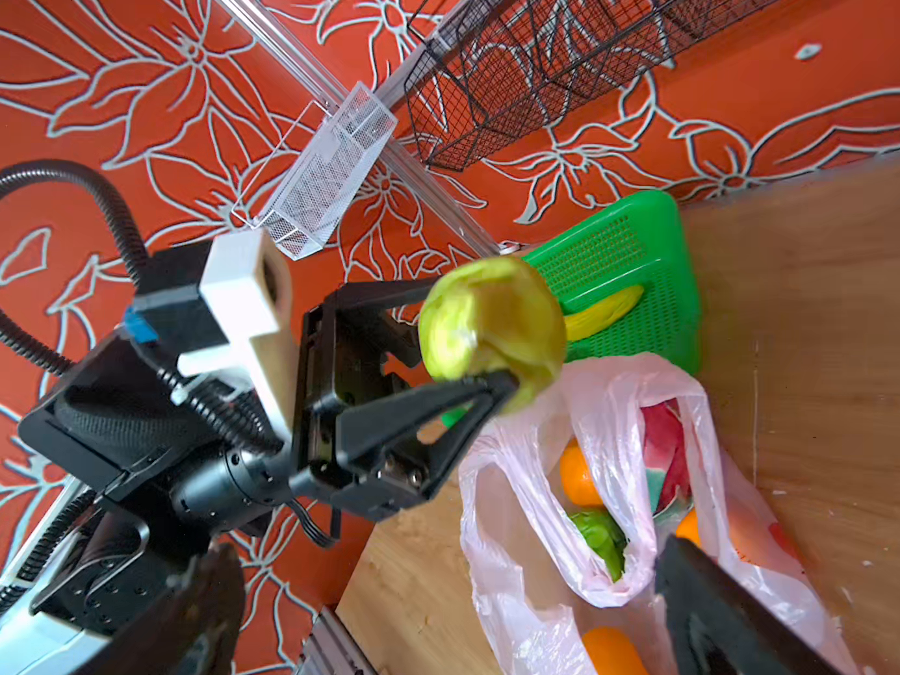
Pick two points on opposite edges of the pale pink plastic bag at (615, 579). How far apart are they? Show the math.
Real size: about 25.7 cm
Endpoints: (492, 647), (761, 499)
Size in pixels = sqrt((761 - 492)^2 + (647 - 499)^2) = 307 px
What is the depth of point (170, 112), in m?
0.668
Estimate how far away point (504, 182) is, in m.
0.822
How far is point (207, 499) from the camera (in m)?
0.237
